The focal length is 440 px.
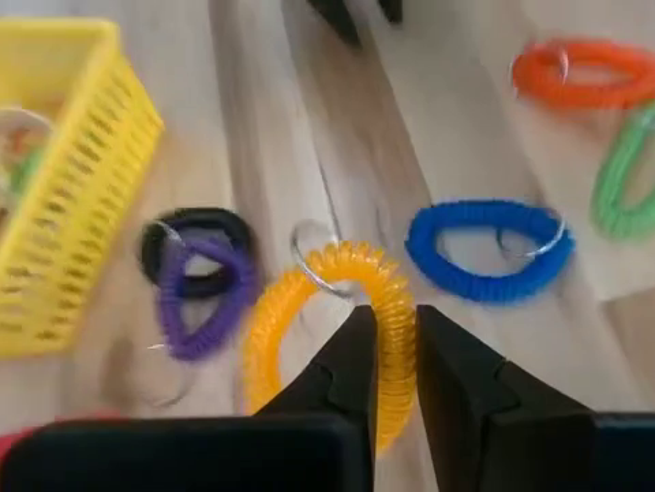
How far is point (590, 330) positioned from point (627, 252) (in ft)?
0.11

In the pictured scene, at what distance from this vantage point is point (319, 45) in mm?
242

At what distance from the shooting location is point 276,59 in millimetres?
248

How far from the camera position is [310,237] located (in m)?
0.20

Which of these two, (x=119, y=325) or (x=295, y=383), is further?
(x=119, y=325)

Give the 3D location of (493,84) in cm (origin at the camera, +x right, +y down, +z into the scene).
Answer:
(7.8, -7.6, 20.3)

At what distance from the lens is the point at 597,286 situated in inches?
6.22

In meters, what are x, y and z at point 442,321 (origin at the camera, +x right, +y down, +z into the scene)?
(0.025, 0.016, 0.093)

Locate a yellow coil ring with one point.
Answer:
(309, 317)

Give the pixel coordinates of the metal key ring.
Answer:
(313, 260)

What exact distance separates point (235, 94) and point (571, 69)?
16.9 centimetres

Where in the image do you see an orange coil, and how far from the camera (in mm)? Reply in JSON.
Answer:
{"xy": [591, 71], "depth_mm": 185}

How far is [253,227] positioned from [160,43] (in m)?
0.15

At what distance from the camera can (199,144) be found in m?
0.24

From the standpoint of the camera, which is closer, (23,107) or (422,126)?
(422,126)

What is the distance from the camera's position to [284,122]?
23.0cm

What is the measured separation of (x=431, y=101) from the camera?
209 millimetres

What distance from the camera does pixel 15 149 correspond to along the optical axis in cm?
25.7

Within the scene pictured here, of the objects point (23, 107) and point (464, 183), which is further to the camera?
point (23, 107)

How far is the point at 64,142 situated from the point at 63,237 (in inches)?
1.57
